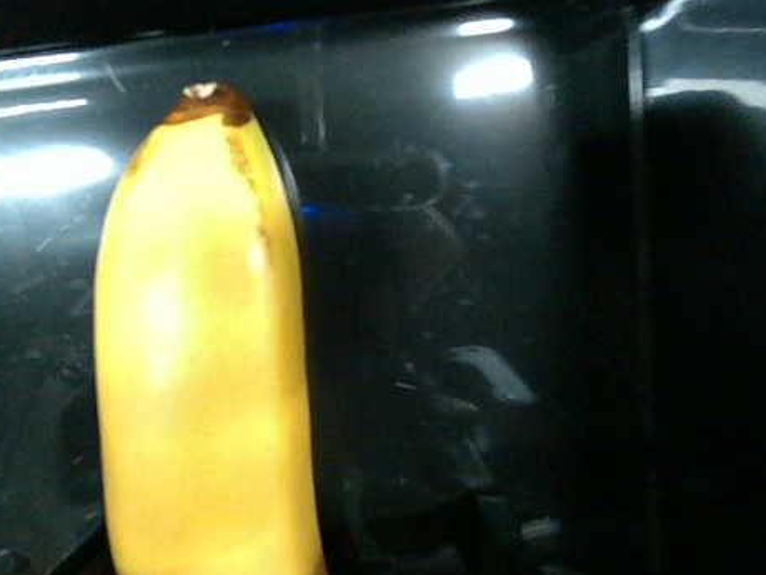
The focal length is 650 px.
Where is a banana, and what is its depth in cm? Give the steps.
Position in the image: (200, 329)
Opposite edges: (100, 426), (307, 383)
Size in the image = √((307 − 100)² + (426 − 383)²) = 211 px
True size ≈ 3.5 cm
Depth = focal length × true size / size in the image = 650 × 3.5 / 211 = 10.8 cm
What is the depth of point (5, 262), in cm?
13.6
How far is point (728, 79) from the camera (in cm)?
11.3
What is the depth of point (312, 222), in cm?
13.6
